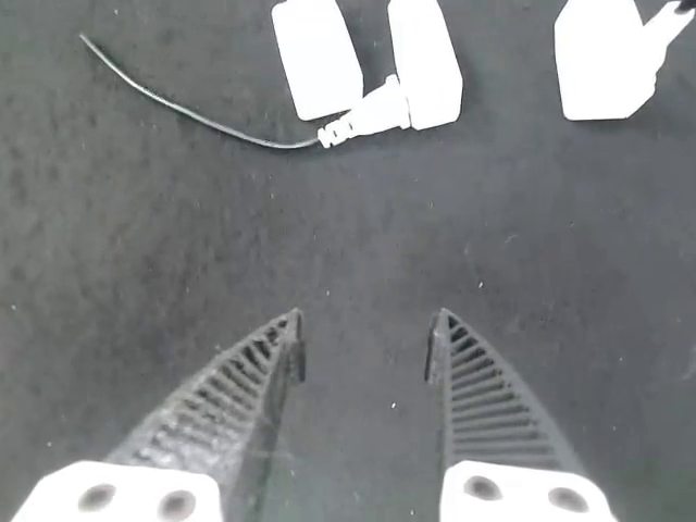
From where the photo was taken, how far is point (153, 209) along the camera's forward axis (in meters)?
0.206

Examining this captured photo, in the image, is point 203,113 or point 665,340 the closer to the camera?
point 665,340

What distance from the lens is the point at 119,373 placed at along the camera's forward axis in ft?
0.639

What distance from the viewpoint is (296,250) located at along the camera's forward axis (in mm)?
198

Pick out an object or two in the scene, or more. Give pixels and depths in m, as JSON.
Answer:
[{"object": "outlet sockets", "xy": [317, 60], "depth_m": 0.198}]

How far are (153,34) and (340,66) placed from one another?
89mm

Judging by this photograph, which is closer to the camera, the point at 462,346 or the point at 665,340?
the point at 462,346

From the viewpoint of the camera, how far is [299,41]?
196mm

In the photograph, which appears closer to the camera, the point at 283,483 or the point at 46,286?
the point at 283,483

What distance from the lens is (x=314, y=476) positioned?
7.19 inches

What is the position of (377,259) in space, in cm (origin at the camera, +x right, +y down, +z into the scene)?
(1.4, 0.2, 19.5)

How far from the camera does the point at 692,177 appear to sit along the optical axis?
19.3 centimetres

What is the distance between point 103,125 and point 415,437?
0.598ft

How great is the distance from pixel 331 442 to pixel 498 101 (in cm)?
15.2

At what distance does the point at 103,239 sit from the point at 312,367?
0.101 meters

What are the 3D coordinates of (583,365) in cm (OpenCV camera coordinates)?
(8.9, 4.1, 18.3)

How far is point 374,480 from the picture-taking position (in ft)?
0.594

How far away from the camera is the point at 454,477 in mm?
76
